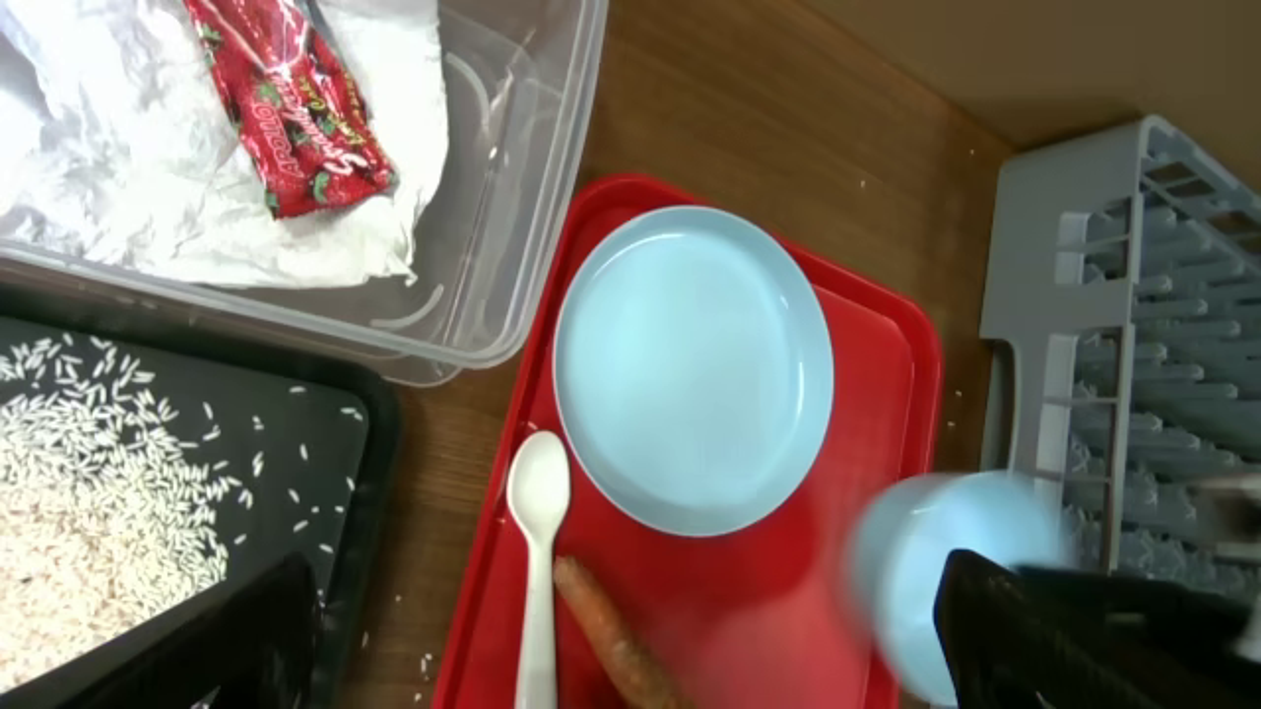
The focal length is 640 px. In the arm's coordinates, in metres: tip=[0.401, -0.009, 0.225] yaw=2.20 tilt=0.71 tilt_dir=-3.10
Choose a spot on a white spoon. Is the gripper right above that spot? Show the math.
White spoon: at (540, 463)
Where the gripper would land: (415, 474)
Error right in the image ≈ 0.059 m
Error up in the image ≈ 0.005 m
Image right, in the arm's axes = (cos(yaw), sin(yaw)) = (cos(2.20), sin(2.20)) = (-0.589, 0.808)
Image up, in the arm's axes = (-sin(yaw), cos(yaw)) = (-0.808, -0.589)
Move = error right × image right + error up × image up = 0.059 × (-0.589, 0.808) + 0.005 × (-0.808, -0.589) = (-0.039, 0.045) m
Goal = tip + move = (0.401, -0.009) + (-0.039, 0.045) = (0.362, 0.036) m
Length of the move = √((-0.039)² + 0.045²) = 0.060 m
Lined up (within 0.02 m)? 0.060 ≥ 0.02, so no
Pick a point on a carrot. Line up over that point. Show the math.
Carrot: at (641, 680)
Where the gripper would land: (415, 474)
Error right in the image ≈ 0.111 m
Error up in the image ≈ -0.103 m
Image right, in the arm's axes = (cos(yaw), sin(yaw)) = (cos(2.20), sin(2.20)) = (-0.589, 0.808)
Image up, in the arm's axes = (-sin(yaw), cos(yaw)) = (-0.808, -0.589)
Move = error right × image right + error up × image up = 0.111 × (-0.589, 0.808) + (-0.103) × (-0.808, -0.589) = (0.018, 0.150) m
Goal = tip + move = (0.401, -0.009) + (0.018, 0.150) = (0.419, 0.141) m
Length of the move = √(0.018² + 0.150²) = 0.151 m
Lined up before moving (within 0.02 m)? 0.151 ≥ 0.02, so no
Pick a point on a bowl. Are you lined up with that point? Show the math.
Bowl: at (694, 343)
Where the gripper would land: (415, 474)
Error right in the image ≈ 0.154 m
Error up in the image ≈ 0.075 m
Image right, in the arm's axes = (cos(yaw), sin(yaw)) = (cos(2.20), sin(2.20)) = (-0.589, 0.808)
Image up, in the arm's axes = (-sin(yaw), cos(yaw)) = (-0.808, -0.589)
Move = error right × image right + error up × image up = 0.154 × (-0.589, 0.808) + 0.075 × (-0.808, -0.589) = (-0.151, 0.080) m
Goal = tip + move = (0.401, -0.009) + (-0.151, 0.080) = (0.250, 0.071) m
Length of the move = √((-0.151)² + 0.080²) = 0.171 m
Lined up (within 0.02 m)? 0.171 ≥ 0.02, so no
